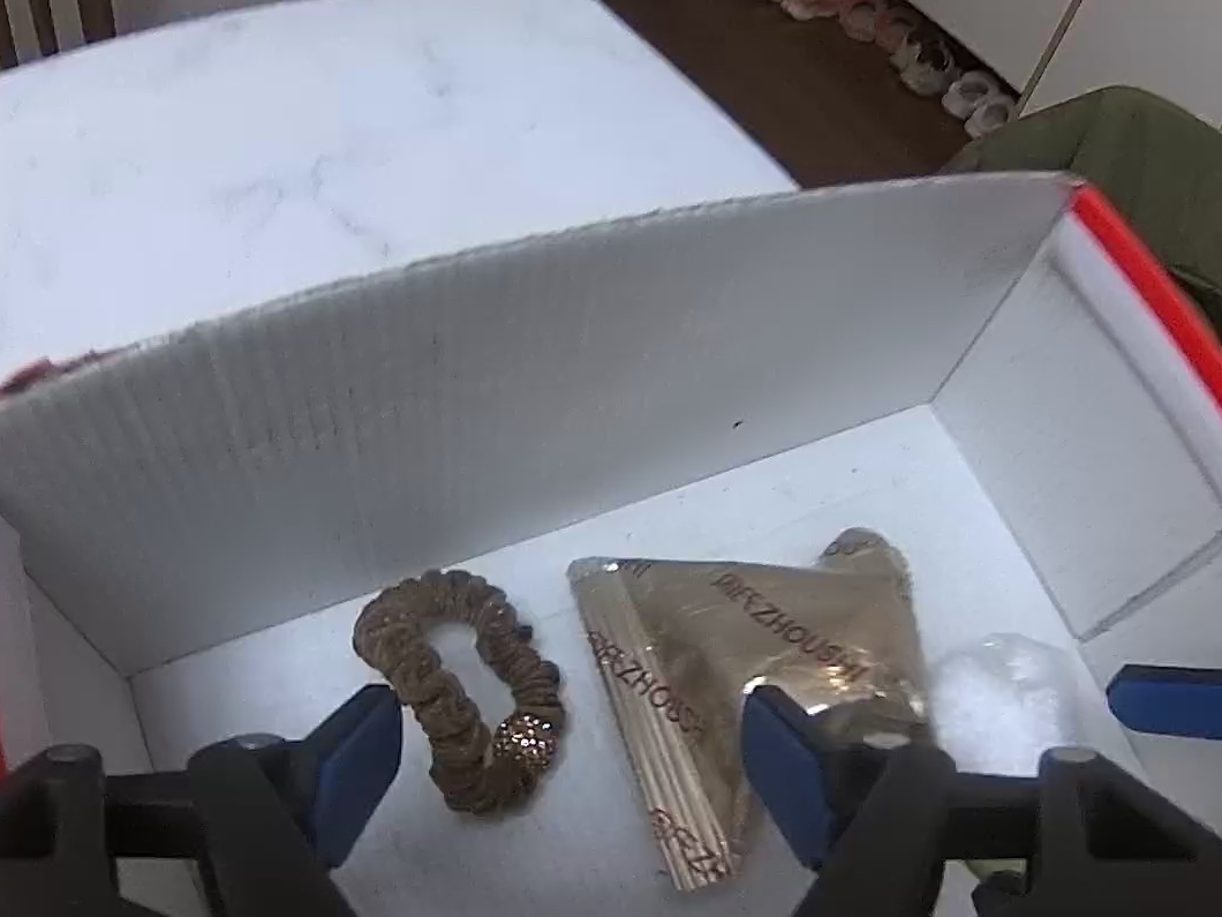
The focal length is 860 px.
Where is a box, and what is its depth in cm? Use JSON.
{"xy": [482, 375], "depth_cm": 17.1}
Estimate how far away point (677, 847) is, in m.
0.179
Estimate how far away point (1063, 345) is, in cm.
22.4
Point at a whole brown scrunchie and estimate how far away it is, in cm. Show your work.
Location: (465, 692)
Edge pixels: (407, 578), (534, 789)
Span in the image = √((534 - 407)² + (789 - 578)²) = 246 px
Physical span ≈ 6.0 cm
Depth = focal length · physical span / span in the image = 860 · 6.0 / 246 = 21.0 cm
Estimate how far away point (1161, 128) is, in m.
0.458
